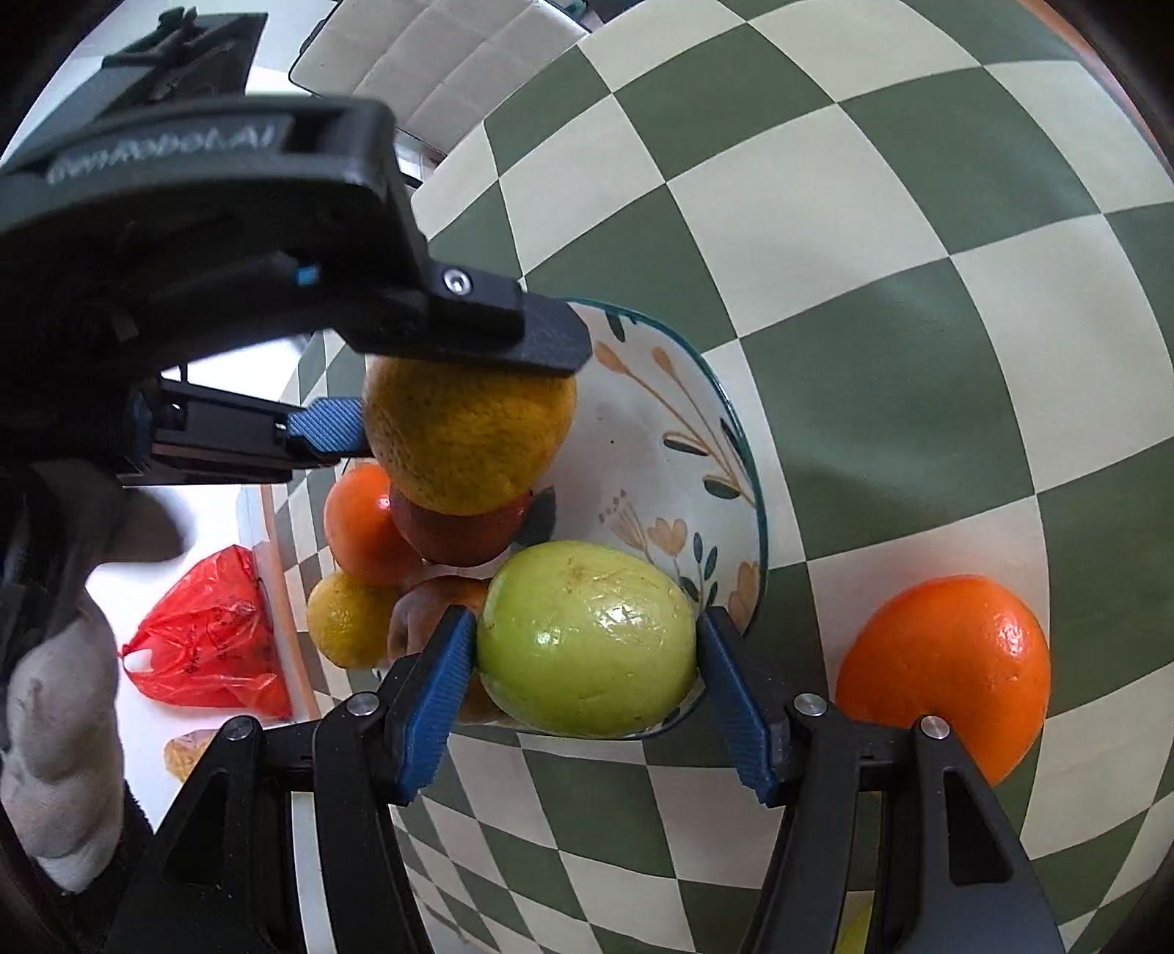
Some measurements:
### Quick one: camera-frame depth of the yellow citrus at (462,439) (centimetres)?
10.3 cm

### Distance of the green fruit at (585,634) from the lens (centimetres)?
9.6 cm

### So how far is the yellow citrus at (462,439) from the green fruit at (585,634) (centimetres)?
5.3 cm

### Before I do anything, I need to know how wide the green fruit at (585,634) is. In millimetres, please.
53 mm

